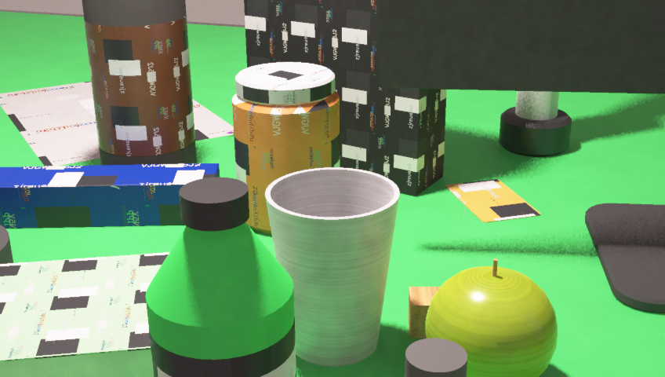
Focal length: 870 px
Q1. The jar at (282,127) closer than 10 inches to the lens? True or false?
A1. false

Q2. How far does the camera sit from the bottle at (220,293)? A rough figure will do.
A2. 15 inches

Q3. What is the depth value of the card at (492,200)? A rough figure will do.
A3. 30 inches

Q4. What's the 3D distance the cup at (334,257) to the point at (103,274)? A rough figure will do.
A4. 7 inches

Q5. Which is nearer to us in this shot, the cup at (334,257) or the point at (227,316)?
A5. the point at (227,316)

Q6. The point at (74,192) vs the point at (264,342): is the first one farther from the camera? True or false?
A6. true

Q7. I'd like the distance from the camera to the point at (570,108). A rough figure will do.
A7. 40 inches

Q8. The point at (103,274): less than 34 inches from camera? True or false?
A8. true

